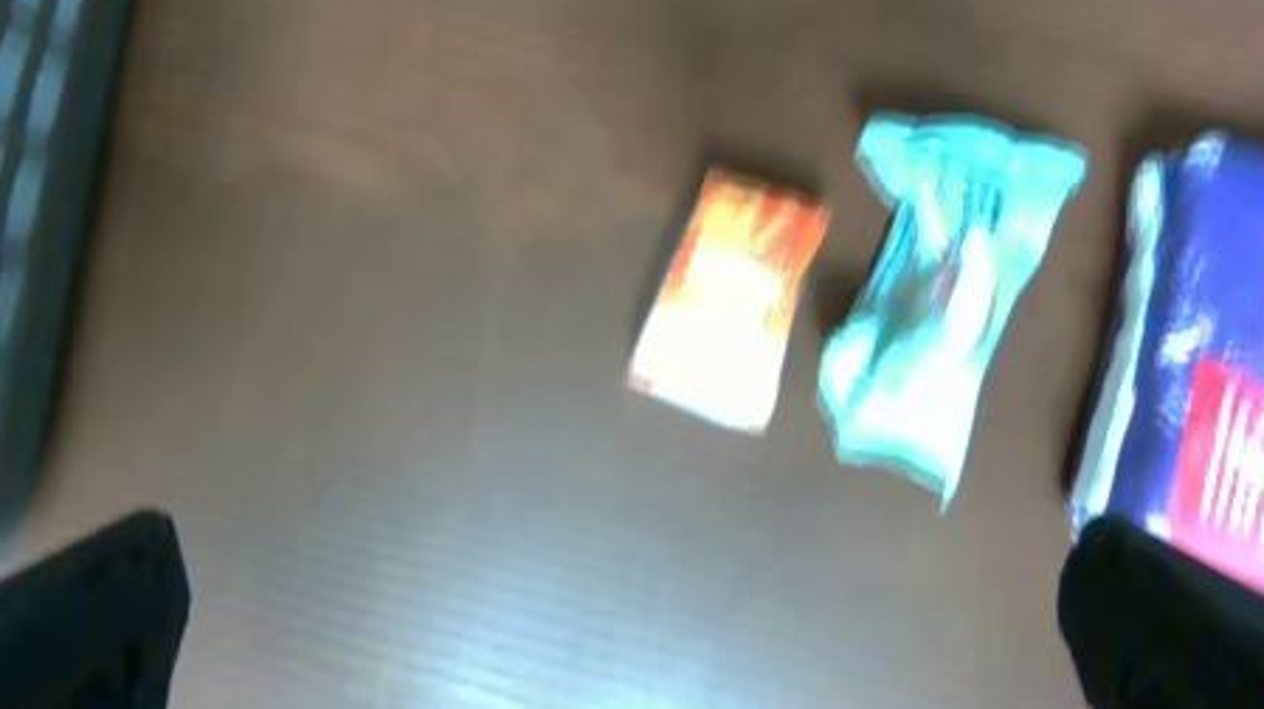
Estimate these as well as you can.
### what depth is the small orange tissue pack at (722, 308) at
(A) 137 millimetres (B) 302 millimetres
(B)

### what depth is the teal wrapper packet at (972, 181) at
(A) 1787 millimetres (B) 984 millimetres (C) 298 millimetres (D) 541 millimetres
(C)

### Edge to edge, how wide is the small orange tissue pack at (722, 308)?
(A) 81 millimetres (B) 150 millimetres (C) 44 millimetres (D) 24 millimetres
(C)

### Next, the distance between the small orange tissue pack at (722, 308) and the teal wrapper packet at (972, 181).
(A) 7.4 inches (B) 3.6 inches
(B)

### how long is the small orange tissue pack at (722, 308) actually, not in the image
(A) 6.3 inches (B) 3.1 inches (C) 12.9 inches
(B)

